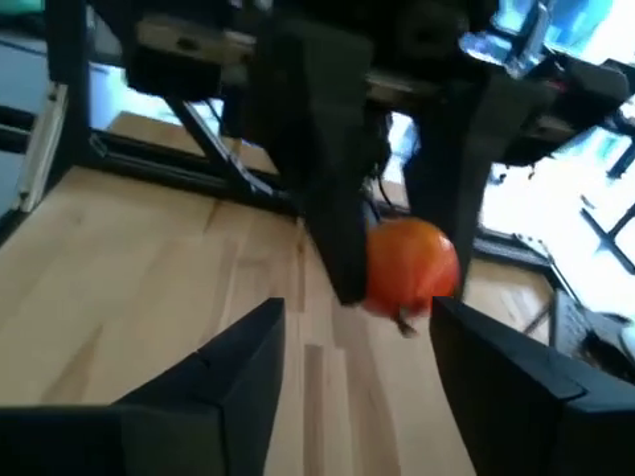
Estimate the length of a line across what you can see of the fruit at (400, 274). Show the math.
Physical size ~ 2.6 cm
Opposite edges: (368, 273), (457, 278)
Size in the image = sqrt((457 - 368)**2 + (278 - 273)**2) = 89 px
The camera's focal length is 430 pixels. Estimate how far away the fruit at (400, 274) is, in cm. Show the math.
Depth = focal length * physical size / size in the image = 430 * 2.6 / 89 = 12.6 cm
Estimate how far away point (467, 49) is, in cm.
16.1
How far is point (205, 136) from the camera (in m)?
0.538
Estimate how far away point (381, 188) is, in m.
0.690
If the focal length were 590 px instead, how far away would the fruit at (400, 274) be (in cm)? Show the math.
Depth = focal length * physical size / size in the image = 590 * 2.6 / 89 = 17.2 cm
